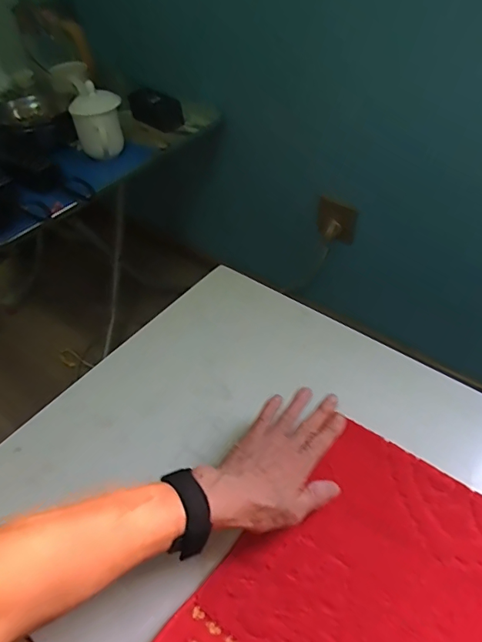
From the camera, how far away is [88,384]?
60.7 cm

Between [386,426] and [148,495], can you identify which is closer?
[148,495]

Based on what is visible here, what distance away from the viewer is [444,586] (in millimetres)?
414

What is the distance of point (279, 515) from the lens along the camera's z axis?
427mm

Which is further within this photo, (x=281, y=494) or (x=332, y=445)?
(x=332, y=445)

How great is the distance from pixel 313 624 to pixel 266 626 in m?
0.042

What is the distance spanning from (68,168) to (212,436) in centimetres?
58.0

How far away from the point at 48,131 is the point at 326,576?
901mm

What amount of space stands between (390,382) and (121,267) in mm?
865

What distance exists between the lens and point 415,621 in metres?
0.397

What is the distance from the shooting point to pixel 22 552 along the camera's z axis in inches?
11.52

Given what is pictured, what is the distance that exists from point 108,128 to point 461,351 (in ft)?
3.239

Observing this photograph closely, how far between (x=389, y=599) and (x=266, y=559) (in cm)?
11.4

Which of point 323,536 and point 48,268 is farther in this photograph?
point 48,268

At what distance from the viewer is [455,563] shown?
42.8cm

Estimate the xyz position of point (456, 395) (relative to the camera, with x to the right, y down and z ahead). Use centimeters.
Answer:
(64.9, 22.4, 139.5)

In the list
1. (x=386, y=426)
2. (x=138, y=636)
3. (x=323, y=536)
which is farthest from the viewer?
(x=386, y=426)

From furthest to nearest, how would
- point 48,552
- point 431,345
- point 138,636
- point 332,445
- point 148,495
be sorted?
point 431,345
point 332,445
point 138,636
point 148,495
point 48,552

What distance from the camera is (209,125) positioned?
3.114ft

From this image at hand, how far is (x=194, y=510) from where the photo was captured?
383mm

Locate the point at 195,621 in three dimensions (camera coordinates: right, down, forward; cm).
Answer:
(-4.1, 27.0, 41.6)

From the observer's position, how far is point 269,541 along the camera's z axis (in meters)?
0.455

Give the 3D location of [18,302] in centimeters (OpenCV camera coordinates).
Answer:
(-61.5, -5.2, 128.0)
